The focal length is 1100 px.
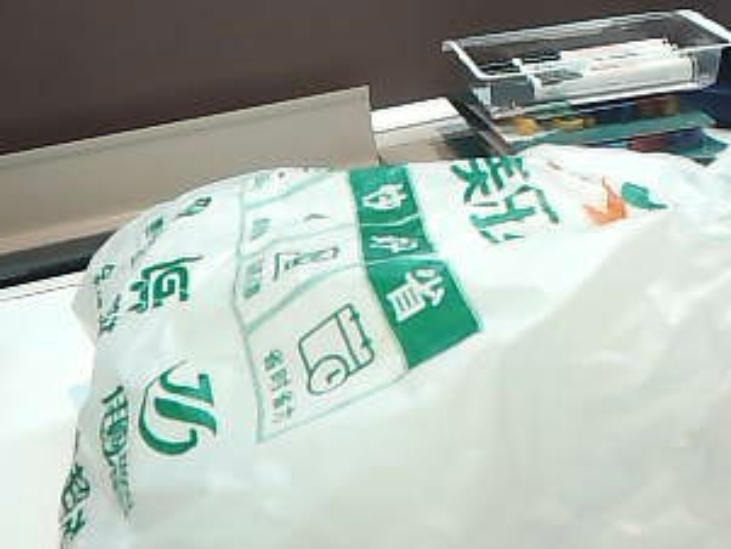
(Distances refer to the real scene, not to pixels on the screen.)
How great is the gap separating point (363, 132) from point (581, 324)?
0.531m

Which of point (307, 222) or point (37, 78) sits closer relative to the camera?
point (307, 222)

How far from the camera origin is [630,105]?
71.8cm

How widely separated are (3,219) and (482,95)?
13.12 inches

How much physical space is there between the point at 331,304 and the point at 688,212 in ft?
0.327

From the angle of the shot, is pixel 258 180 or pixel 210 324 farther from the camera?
pixel 258 180

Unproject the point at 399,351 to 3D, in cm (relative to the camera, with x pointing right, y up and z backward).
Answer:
(0.9, -2.0, -28.9)

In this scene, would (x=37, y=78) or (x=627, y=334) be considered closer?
(x=627, y=334)

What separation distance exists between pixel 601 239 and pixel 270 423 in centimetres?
10.0

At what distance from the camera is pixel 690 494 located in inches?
11.22

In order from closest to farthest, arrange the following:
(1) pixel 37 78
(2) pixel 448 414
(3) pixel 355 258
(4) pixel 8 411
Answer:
(2) pixel 448 414, (3) pixel 355 258, (4) pixel 8 411, (1) pixel 37 78

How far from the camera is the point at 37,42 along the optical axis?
732mm

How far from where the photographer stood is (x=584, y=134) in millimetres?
702

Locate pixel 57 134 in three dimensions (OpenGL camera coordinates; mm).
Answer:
(-218, 98, -764)

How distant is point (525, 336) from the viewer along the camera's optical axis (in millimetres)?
277

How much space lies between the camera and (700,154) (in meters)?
0.697

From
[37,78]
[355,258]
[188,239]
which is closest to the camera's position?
[355,258]

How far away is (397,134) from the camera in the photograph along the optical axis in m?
0.847

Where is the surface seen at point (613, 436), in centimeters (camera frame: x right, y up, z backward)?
(6.1, -3.9, -28.0)

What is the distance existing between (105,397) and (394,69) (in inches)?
21.29

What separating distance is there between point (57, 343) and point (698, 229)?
0.404 m

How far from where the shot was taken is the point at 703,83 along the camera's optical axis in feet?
2.369

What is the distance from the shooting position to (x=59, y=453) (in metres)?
0.511
